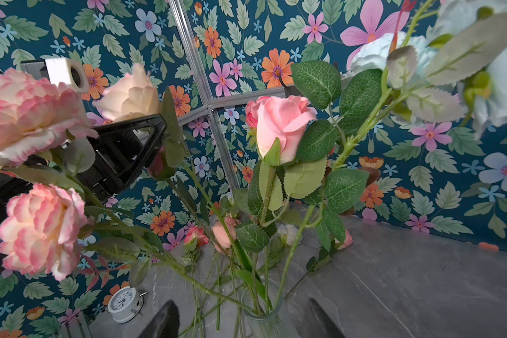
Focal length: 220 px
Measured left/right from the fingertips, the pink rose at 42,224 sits 13.1 cm left.
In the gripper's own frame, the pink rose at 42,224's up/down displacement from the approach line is 0.2 cm up.
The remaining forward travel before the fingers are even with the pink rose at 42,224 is 5.7 cm.
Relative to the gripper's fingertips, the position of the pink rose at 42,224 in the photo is higher.
